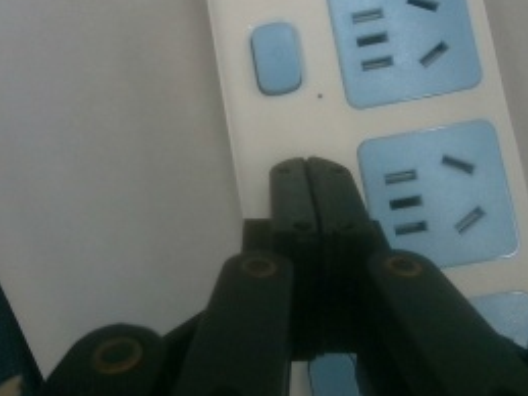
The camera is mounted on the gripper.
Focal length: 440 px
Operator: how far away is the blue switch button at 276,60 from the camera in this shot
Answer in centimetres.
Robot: 11
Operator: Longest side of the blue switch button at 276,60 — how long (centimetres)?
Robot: 2
